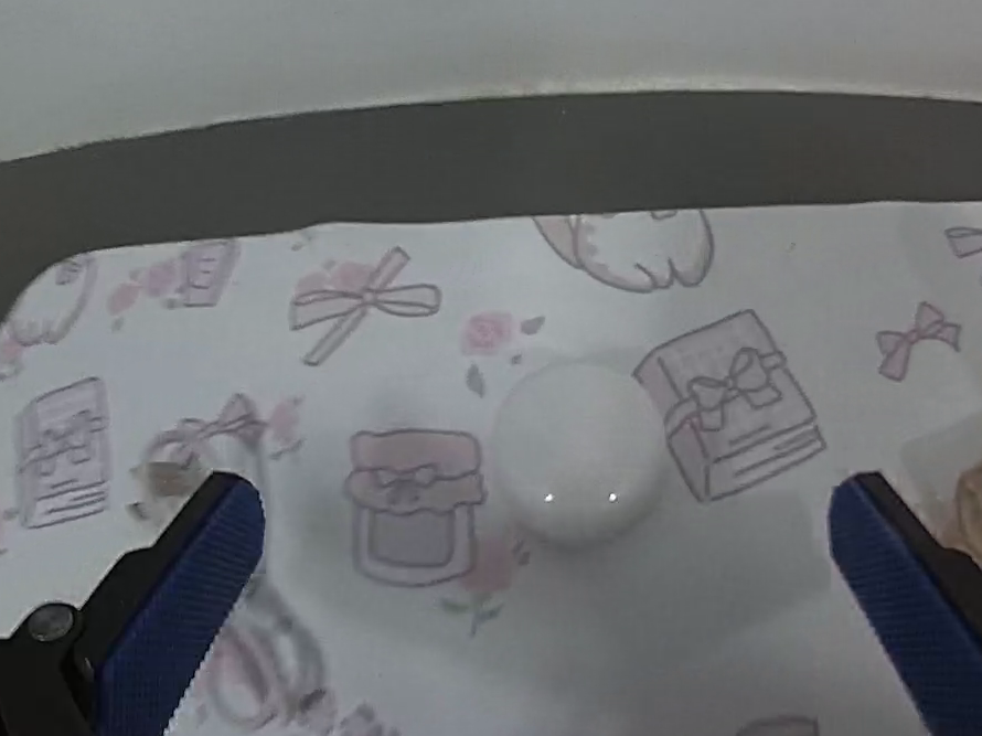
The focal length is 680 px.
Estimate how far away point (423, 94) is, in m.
0.213
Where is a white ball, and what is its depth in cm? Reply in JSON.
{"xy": [576, 454], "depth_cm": 14.7}
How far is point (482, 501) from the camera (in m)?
0.145
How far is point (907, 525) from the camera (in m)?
0.088
